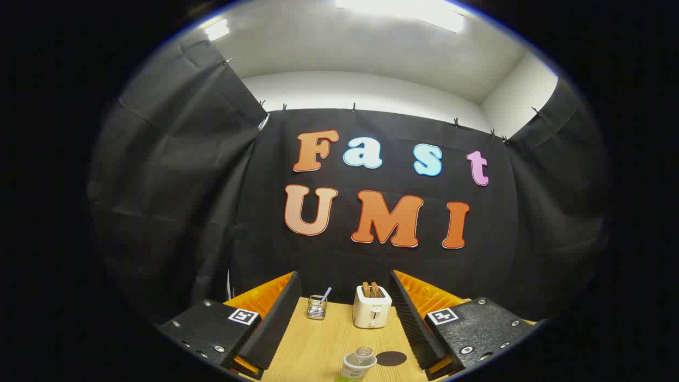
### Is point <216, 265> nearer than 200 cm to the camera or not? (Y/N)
Y

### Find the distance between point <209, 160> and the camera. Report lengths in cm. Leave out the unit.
75

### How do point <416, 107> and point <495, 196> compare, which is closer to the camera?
point <495, 196>

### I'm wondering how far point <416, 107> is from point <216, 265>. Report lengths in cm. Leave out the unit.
239

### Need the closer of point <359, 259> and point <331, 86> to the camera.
point <359, 259>

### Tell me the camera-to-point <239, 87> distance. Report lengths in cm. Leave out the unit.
87

